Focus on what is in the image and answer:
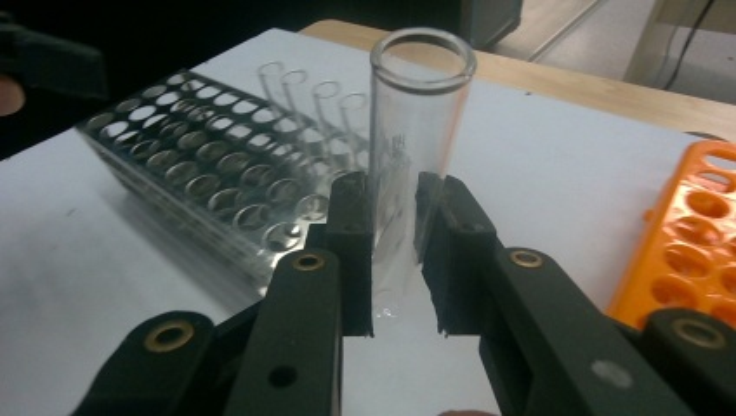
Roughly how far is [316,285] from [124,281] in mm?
264

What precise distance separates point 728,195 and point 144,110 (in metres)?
0.382

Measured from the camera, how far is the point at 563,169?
0.299 meters

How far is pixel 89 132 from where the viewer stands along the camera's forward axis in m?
0.279

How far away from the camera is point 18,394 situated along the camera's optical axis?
0.220 metres

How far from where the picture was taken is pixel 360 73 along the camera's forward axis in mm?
444

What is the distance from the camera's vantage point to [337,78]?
0.441m

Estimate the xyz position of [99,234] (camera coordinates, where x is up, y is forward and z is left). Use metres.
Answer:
(-0.022, 0.304, 0.218)

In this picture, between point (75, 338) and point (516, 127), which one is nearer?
point (75, 338)

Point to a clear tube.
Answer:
(415, 165)

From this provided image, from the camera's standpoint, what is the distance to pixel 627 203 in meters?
0.268

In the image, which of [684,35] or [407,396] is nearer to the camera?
[407,396]

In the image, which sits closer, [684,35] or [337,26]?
[337,26]

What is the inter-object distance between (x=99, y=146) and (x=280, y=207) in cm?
16.7

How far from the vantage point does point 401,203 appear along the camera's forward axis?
78mm

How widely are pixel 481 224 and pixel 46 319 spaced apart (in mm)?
306

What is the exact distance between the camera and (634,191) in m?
0.275

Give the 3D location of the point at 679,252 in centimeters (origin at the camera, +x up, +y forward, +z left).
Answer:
(-2.2, 18.3, -15.2)
